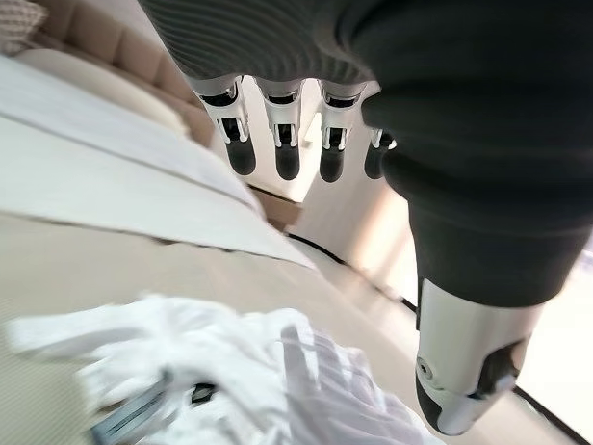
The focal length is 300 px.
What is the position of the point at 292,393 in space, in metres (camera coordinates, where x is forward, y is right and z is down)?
(0.183, -0.003, 0.107)

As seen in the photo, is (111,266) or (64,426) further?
(111,266)

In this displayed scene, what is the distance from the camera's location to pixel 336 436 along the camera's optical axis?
0.521 feet

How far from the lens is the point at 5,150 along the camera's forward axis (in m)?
0.407

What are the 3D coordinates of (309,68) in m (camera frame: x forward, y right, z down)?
(0.078, 0.003, -0.039)

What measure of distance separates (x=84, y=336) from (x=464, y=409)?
8.46 inches

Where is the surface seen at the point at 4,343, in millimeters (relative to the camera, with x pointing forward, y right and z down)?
(168, -164, 68)

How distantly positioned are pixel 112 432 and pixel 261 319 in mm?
128

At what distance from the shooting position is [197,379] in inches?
6.94

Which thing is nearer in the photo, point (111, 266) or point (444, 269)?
point (444, 269)

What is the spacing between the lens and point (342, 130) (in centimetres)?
16.1

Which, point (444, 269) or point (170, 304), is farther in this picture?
point (170, 304)

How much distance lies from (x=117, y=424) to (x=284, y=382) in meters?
0.092

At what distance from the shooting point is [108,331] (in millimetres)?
196

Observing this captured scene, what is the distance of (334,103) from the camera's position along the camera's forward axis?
14.0 cm

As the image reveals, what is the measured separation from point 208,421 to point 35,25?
1.670m

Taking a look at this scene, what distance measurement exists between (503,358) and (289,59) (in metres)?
0.083

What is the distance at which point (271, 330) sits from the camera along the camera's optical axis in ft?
0.785

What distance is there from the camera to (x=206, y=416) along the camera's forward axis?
0.518 ft

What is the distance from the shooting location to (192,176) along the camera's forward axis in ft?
2.526

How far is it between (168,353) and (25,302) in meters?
0.102

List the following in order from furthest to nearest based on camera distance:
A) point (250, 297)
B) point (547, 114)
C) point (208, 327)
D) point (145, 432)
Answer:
point (250, 297) > point (208, 327) > point (145, 432) > point (547, 114)

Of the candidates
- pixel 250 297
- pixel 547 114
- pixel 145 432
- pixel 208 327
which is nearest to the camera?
pixel 547 114
